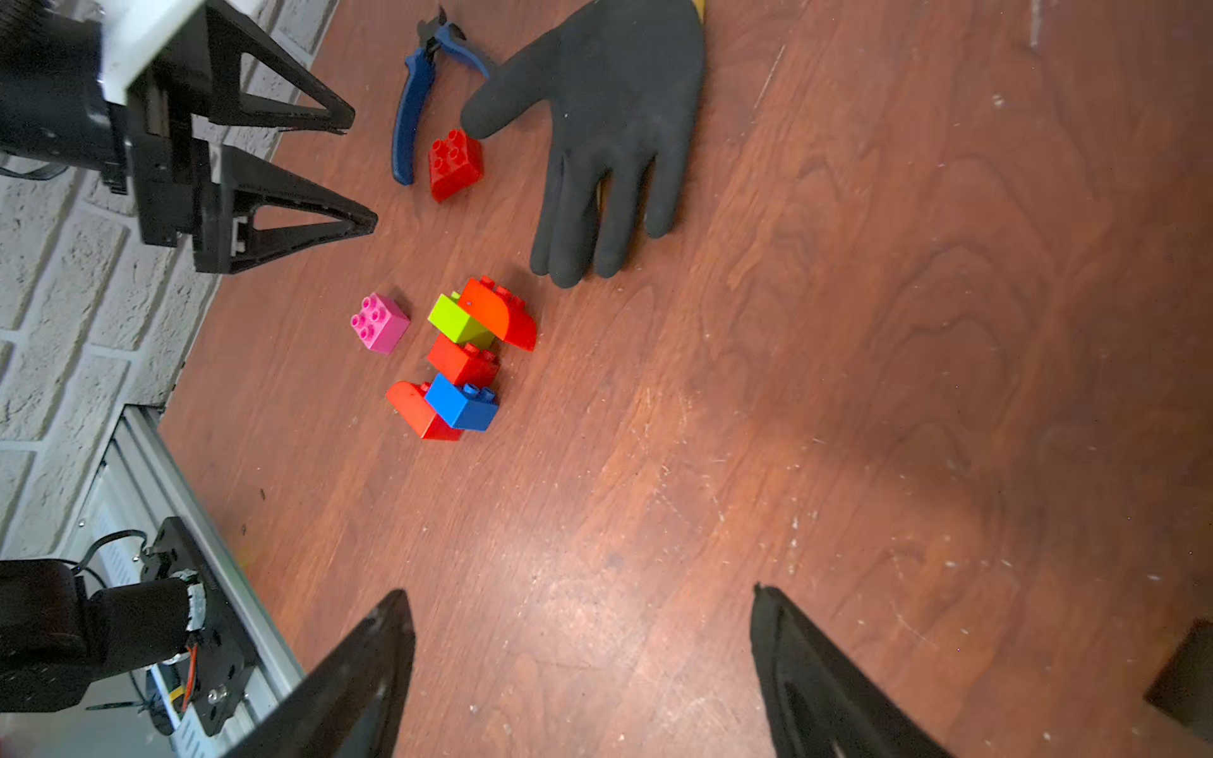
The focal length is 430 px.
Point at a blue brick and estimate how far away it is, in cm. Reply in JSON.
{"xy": [462, 404], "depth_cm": 25.8}
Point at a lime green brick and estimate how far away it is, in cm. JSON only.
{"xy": [460, 322], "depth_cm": 27.0}
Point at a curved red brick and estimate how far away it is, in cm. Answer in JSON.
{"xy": [502, 311], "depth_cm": 25.7}
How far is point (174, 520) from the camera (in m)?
0.421
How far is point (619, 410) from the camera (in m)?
0.244
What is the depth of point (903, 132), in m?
0.204
